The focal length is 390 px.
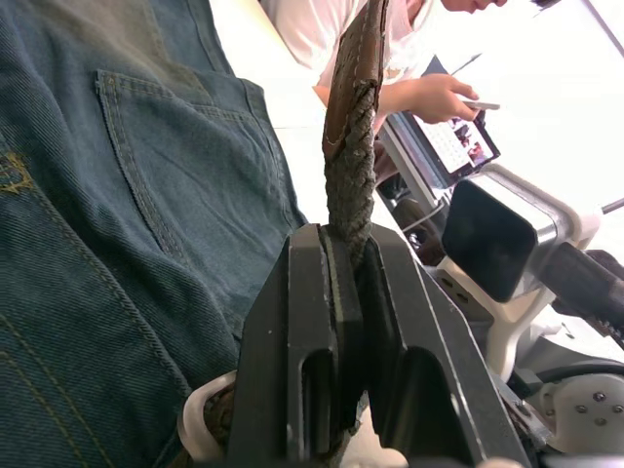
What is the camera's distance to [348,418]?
6.9 centimetres

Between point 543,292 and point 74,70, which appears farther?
point 74,70

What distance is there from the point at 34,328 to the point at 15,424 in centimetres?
2.6

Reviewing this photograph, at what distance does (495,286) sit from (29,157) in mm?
181

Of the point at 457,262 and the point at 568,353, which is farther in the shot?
the point at 568,353

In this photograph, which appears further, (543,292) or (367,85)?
(543,292)

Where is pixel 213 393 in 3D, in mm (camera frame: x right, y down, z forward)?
(-23, 37, 87)

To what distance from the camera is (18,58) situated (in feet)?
0.56

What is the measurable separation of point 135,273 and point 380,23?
12.9 cm

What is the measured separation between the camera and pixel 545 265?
132 millimetres

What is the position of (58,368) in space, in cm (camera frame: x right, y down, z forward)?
(-7.7, 4.1, 11.5)

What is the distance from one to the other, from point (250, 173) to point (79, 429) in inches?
9.63

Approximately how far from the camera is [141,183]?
0.22 meters

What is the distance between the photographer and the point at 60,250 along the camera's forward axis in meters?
0.13

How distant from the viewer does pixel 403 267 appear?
6.9 centimetres

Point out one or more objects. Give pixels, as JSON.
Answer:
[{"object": "tablet", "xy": [459, 146]}]

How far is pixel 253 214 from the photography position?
12.35 inches

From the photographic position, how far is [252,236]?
296 millimetres
